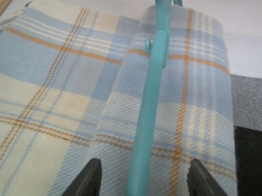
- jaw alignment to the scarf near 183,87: 41 mm right and 6 mm up
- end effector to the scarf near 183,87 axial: 79 mm
